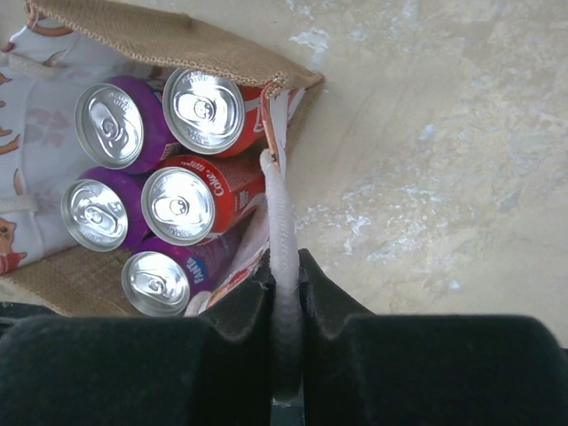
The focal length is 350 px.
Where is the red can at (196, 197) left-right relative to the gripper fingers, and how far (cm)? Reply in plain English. Relative to the jaws, the side-to-side position of the red can at (196, 197) is 6.0 cm left.
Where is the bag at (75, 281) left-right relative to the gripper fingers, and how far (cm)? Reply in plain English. Relative to the jaws, the side-to-side position of the bag at (75, 281) is 16.2 cm left.
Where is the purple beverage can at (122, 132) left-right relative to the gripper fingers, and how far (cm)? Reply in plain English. Relative to the jaws, the side-to-side position of the purple beverage can at (122, 132) is 10.7 cm left.
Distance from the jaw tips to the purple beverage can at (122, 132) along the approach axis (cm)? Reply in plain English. Ignoring sideways offset, the purple beverage can at (122, 132) is ahead of the fingertips along the approach axis by 10.2 cm.
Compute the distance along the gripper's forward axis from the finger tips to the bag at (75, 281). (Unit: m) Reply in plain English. The axial distance from the jaws to the bag at (75, 281) is 0.046 m.
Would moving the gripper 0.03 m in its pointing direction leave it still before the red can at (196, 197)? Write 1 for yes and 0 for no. 1
